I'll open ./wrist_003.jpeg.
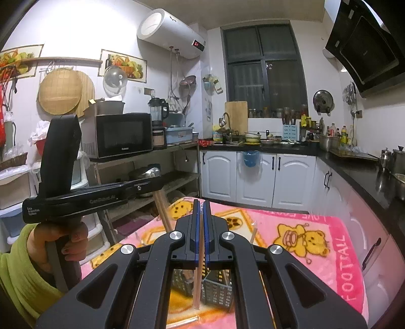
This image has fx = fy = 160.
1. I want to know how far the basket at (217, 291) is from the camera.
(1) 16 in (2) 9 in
2
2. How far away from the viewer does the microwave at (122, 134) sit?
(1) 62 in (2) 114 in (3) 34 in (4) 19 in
3
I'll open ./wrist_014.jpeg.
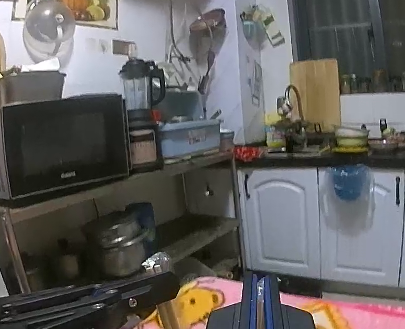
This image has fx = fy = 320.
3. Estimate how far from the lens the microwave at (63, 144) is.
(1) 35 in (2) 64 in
1
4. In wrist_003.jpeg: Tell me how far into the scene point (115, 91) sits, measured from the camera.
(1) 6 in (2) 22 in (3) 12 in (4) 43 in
4
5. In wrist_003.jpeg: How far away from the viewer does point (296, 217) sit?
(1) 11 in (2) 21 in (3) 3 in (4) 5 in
2
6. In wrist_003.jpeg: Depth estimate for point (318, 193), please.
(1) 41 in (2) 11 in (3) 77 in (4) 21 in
1
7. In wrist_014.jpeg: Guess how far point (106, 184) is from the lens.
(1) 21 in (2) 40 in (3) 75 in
2
